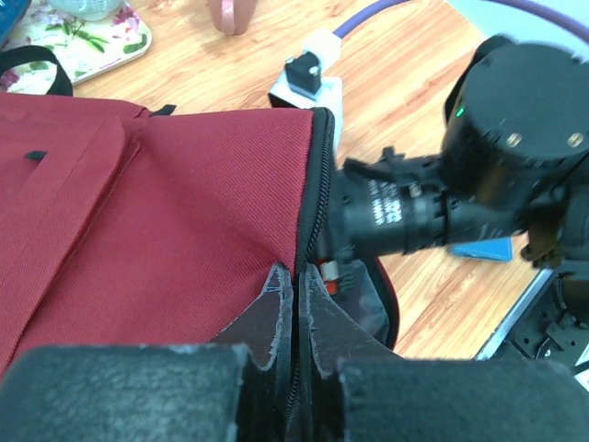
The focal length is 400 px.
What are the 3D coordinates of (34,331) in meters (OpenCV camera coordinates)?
(-0.142, 0.061, 0.217)

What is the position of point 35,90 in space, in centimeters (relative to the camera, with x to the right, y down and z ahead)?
(-26.8, -13.5, 41.3)

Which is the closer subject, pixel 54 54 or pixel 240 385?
pixel 240 385

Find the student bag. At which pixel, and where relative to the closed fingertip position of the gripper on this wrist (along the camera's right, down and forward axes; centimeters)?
[132,212], offset (-9.8, -2.4, 9.1)

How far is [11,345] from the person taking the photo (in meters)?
0.21

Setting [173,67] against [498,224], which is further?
[173,67]

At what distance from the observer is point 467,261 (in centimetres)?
44.7

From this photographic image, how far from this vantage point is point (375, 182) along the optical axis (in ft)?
0.73

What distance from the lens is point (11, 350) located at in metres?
0.21

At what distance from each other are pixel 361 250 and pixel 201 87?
0.33 m

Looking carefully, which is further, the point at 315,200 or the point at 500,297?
the point at 500,297

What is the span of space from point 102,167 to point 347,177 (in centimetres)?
15.7

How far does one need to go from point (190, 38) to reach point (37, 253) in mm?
354

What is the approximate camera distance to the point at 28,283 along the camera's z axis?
225mm

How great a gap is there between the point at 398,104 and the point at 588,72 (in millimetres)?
374

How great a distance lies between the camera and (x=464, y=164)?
174 millimetres

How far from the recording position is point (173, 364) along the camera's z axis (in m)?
0.03

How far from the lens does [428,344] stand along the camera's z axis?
40.4 cm
